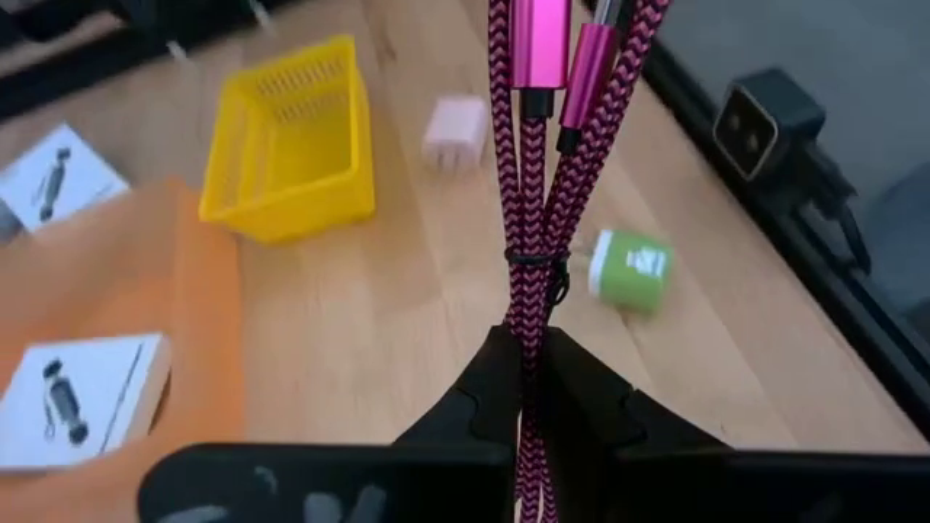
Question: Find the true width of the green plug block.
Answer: 38 millimetres

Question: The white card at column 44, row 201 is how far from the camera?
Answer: 412 millimetres

